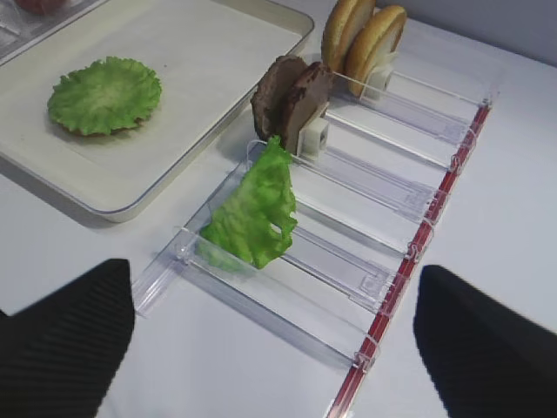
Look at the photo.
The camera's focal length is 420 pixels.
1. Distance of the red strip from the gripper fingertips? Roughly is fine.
Measured from the fingertips, the red strip is 22 cm away.
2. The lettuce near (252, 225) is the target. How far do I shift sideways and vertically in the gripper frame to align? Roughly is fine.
The alignment correction needed for the lettuce near (252, 225) in the gripper's own frame is 2 cm left and 7 cm down.
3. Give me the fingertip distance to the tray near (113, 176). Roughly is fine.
The tray near (113, 176) is located 33 cm from the end effector's fingertips.
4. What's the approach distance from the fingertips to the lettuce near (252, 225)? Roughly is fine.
In the gripper's forward direction, the gap from the tips to the lettuce near (252, 225) measures 19 cm.
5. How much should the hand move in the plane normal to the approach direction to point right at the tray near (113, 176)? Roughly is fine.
In the end effector's frame, pointing the fingers straight at the tray near (113, 176) calls for a shift of 16 cm left and 7 cm down.
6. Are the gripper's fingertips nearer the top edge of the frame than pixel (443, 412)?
Yes.
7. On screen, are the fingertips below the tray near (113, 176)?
Yes.
